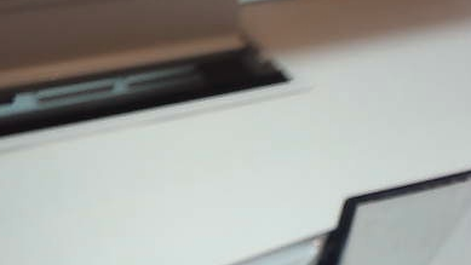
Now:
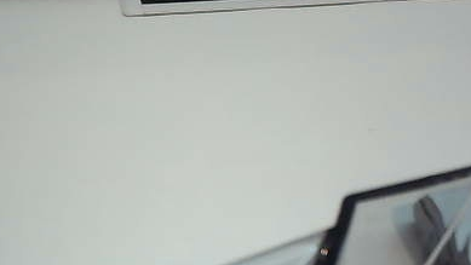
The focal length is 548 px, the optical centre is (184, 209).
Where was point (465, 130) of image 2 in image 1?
out of view
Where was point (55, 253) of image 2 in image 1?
out of view
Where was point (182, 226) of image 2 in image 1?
out of view
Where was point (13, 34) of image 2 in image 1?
out of view
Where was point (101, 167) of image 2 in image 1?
out of view
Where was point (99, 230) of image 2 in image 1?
out of view
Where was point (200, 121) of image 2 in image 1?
out of view
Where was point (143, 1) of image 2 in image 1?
out of view
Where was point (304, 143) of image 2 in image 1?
out of view
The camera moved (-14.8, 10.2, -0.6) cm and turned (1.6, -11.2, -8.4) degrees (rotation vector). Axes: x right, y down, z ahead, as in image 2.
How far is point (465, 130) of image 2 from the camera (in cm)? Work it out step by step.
Match in image 1: out of view, so can't triangulate
Depth by eye ≈ 28.1 cm
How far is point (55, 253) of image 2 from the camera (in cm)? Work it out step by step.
Match in image 1: out of view, so can't triangulate
Depth by eye ≈ 21.6 cm
